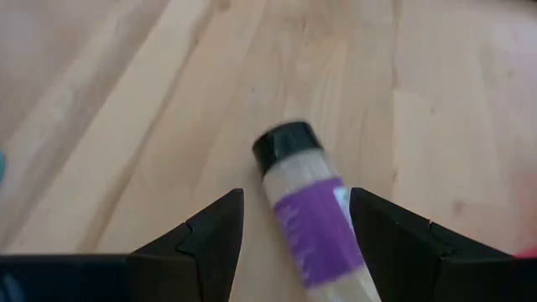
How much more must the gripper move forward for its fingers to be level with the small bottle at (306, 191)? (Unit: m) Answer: Around 0.041 m forward.
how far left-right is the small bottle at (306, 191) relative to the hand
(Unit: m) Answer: From here, 0.010 m right.
